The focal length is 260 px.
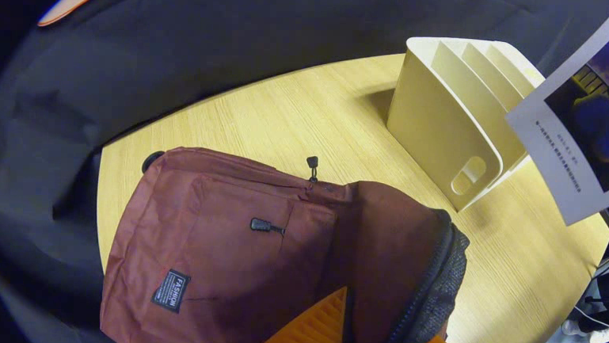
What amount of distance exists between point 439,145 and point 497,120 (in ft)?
0.332

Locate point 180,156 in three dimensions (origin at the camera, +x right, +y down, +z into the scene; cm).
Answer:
(-15.0, -2.3, 28.1)

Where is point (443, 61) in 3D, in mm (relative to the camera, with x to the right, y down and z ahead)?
(214, -213, 335)

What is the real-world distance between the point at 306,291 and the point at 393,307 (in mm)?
159

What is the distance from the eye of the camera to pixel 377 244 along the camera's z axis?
14.8 cm

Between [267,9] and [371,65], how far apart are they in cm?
34.1

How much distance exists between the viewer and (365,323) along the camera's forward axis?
0.307 ft

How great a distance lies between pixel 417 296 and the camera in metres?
0.088

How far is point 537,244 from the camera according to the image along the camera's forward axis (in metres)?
0.290

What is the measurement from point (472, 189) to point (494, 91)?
0.215m

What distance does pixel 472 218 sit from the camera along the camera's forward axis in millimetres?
333

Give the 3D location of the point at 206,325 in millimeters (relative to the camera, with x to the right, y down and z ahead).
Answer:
(-106, 164, 193)

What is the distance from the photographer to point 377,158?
1.340 feet

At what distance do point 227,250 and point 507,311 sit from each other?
1.359ft

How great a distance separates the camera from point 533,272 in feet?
0.866

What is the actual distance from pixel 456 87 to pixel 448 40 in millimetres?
103

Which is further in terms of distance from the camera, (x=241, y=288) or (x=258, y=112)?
(x=258, y=112)

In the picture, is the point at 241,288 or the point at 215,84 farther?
the point at 215,84

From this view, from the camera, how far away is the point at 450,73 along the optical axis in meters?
0.333

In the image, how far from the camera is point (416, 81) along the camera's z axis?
0.316 meters

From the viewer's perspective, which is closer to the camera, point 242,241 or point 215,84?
point 242,241
